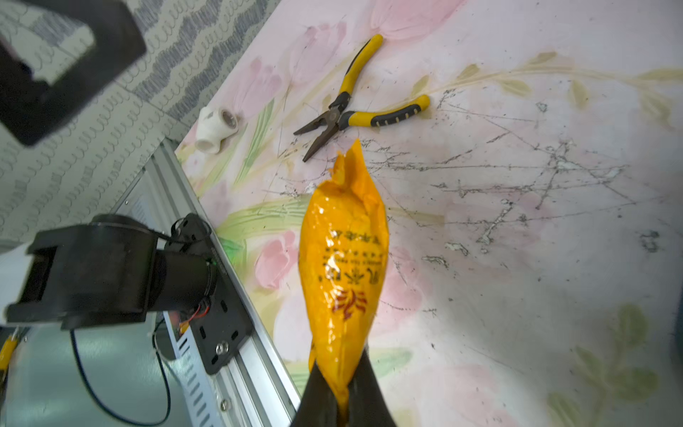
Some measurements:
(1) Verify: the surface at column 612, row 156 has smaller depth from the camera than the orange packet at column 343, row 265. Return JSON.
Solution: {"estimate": false}
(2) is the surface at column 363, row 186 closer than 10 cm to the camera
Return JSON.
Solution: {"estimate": true}
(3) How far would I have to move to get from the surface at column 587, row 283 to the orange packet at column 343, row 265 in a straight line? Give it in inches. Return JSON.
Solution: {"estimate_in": 7.5}
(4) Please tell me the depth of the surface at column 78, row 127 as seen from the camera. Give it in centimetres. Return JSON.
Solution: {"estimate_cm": 38.1}
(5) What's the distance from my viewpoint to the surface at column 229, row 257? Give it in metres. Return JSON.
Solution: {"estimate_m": 0.308}
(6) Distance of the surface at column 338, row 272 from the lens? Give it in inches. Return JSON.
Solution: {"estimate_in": 2.7}
